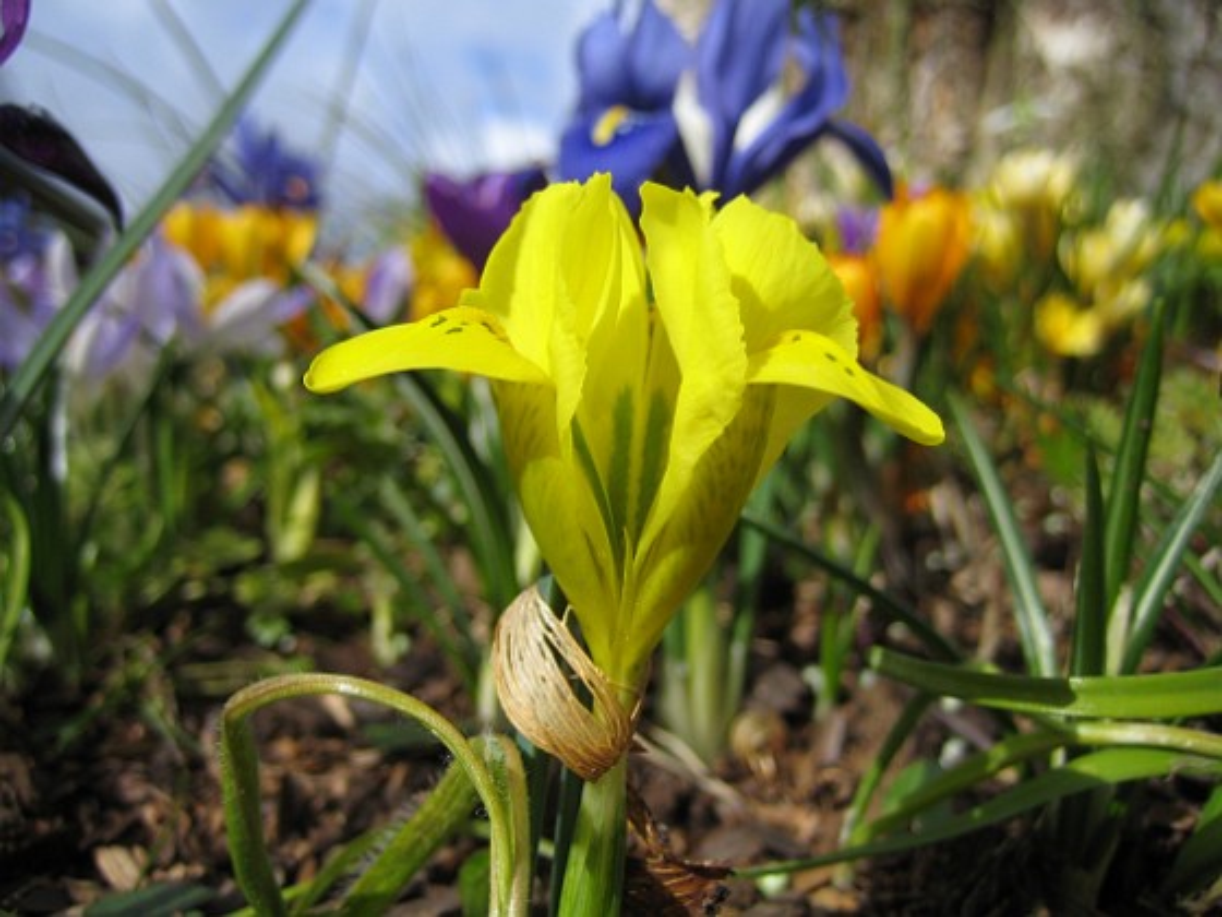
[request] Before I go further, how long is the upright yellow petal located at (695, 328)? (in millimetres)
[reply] Roughly 35 mm.
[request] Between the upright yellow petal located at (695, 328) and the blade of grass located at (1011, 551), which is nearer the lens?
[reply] The upright yellow petal.
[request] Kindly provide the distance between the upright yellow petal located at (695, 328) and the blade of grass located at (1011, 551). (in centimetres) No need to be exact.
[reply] Roughly 10 cm.
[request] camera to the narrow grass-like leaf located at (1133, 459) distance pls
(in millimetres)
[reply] Roughly 253 mm.
